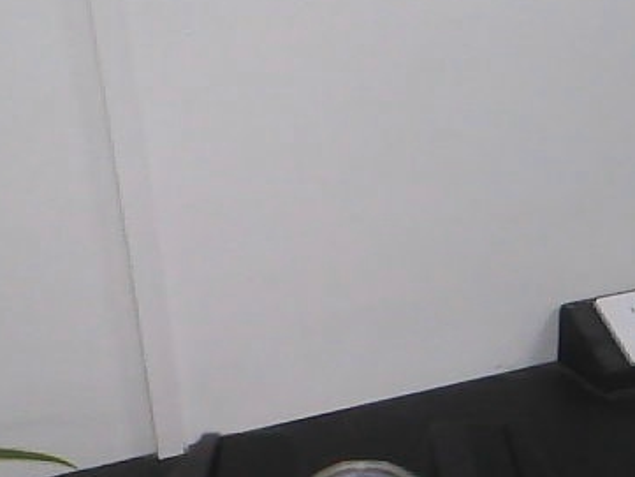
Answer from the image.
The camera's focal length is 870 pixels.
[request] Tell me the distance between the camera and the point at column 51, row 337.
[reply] 30.3 inches
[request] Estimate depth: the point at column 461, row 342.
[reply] 35.8 inches
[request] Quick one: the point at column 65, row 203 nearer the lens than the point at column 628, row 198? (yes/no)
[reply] Yes
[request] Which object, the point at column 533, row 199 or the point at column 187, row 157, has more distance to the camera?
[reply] The point at column 533, row 199
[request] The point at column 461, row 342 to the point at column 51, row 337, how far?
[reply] 16.1 inches
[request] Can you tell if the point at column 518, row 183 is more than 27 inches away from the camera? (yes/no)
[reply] Yes
